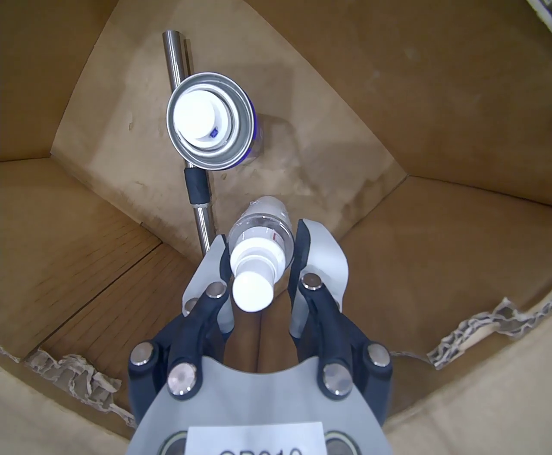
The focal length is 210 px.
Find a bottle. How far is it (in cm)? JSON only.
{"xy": [261, 237], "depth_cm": 9.3}
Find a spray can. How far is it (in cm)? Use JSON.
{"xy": [213, 127], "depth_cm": 9.2}
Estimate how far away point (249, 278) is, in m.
0.074
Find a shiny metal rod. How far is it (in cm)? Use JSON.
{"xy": [177, 70], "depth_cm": 16.0}
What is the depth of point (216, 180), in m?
0.204
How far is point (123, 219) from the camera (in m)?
0.213
